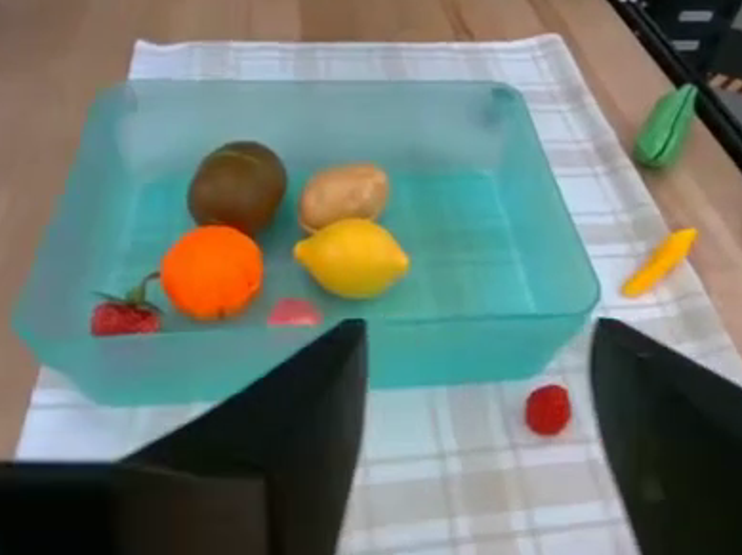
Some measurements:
Operator: From the camera's view, which side of the lemon, right or left, is farther from the gripper?
Robot: left
Operator: Which is safer from a crop that removes the top part of the photo, the kiwi or the small strawberry @ (x=124, y=315)?
Robot: the small strawberry
Operator: Panning a tight window horizontally from the lemon toward the kiwi: is that a pan to the left or right?
Robot: left
Operator: Plotting raw top-origin pixel (x, y) centers on a standard y-up chart, which point sits nearer the chart's bottom, the small strawberry @ (x=124, y=315) or the kiwi?
Robot: the kiwi
Operator: Would the kiwi be in the half of this photo touching the neighbouring image if the neighbour went on the left?
Robot: yes
